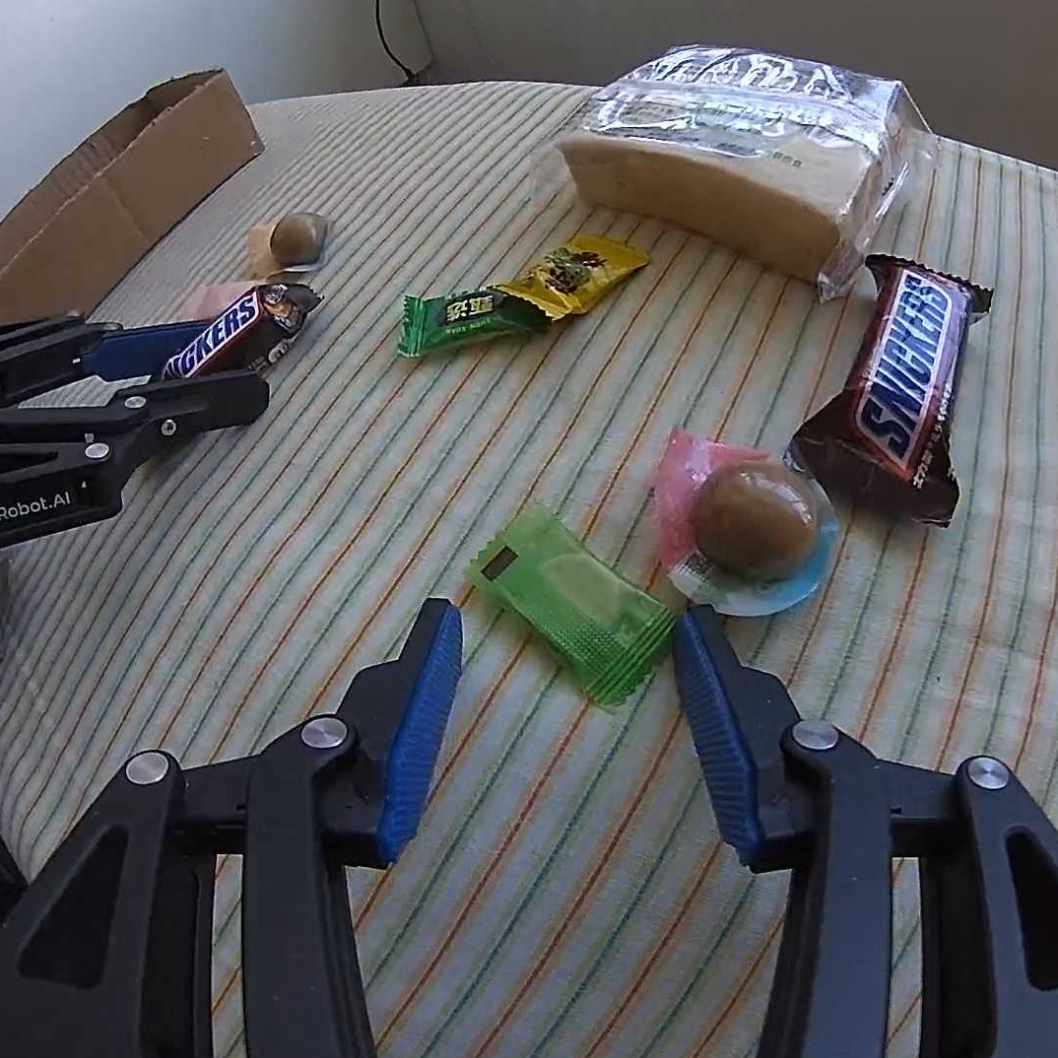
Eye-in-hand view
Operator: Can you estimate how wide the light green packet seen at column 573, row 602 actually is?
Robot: About 2.1 cm.
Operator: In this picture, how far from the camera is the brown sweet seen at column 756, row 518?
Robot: About 11.9 cm.
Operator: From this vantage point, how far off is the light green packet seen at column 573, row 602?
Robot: About 12.7 cm.
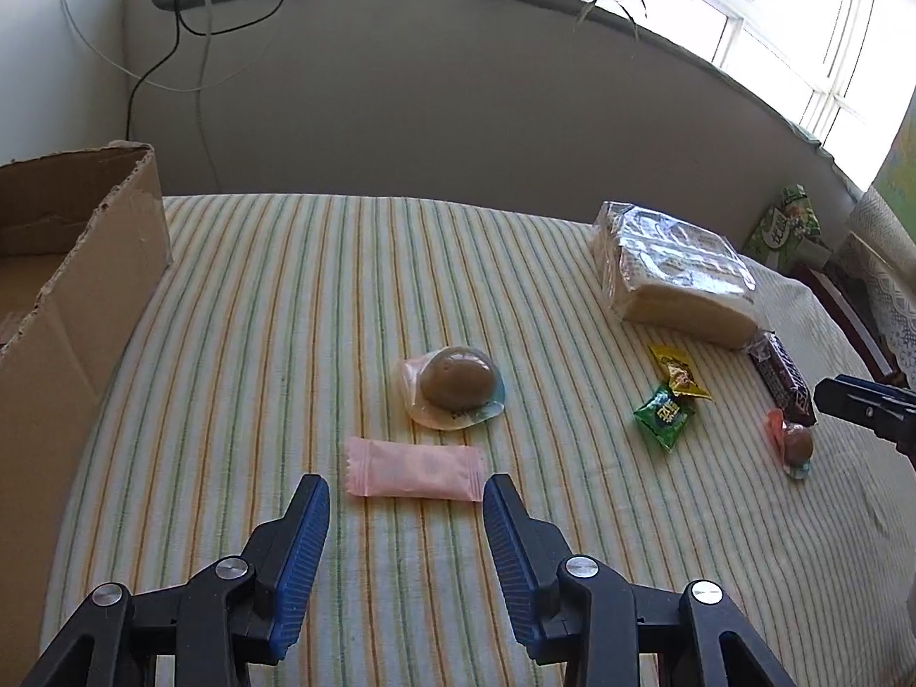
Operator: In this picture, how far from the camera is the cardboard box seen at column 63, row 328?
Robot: About 10.3 cm.
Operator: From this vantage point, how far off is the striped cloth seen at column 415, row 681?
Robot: About 10.1 cm.
